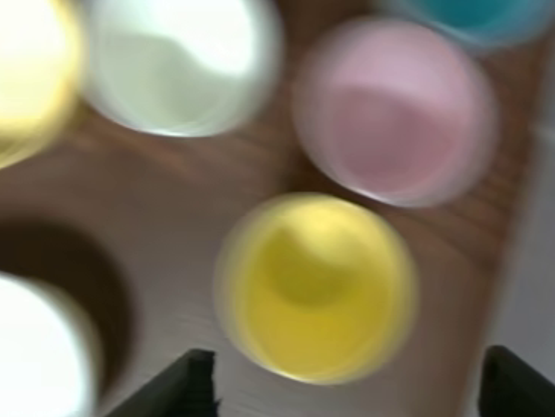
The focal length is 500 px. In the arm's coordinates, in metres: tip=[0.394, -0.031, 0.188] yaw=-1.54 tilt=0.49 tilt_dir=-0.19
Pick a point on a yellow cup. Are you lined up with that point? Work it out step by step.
Yellow cup: at (318, 291)
Spot straight below the gripper: (298, 273)
Offset right in the image ≈ 0.010 m
Offset up in the image ≈ -0.008 m
Image right, in the arm's axes = (cos(yaw), sin(yaw)) = (cos(-1.54), sin(-1.54)) = (0.031, -1.000)
Image up, in the arm's axes = (-sin(yaw), cos(yaw)) = (1.000, 0.031)
Move = offset right · image right + offset up · image up = 0.010 · (0.031, -1.000) + (-0.008) · (1.000, 0.031) = (-0.008, -0.010) m
Goal = tip + move = (0.394, -0.031) + (-0.008, -0.010) = (0.386, -0.041) m
Length of the move = √((-0.008)² + (-0.010)²) = 0.013 m
Lined up (within 0.02 m)? 0.013 < 0.02, so yes
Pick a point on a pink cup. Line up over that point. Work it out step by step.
Pink cup: at (396, 101)
Spot straight below the gripper: (298, 273)
Offset right in the image ≈ 0.042 m
Offset up in the image ≈ 0.082 m
Image right, in the arm's axes = (cos(yaw), sin(yaw)) = (cos(-1.54), sin(-1.54)) = (0.031, -1.000)
Image up, in the arm's axes = (-sin(yaw), cos(yaw)) = (1.000, 0.031)
Move = offset right · image right + offset up · image up = 0.042 · (0.031, -1.000) + 0.082 · (1.000, 0.031) = (0.083, -0.039) m
Goal = tip + move = (0.394, -0.031) + (0.083, -0.039) = (0.477, -0.070) m
Length of the move = √(0.083² + (-0.039)²) = 0.092 m
Lined up already (within 0.02 m)? 0.092 ≥ 0.02, so no
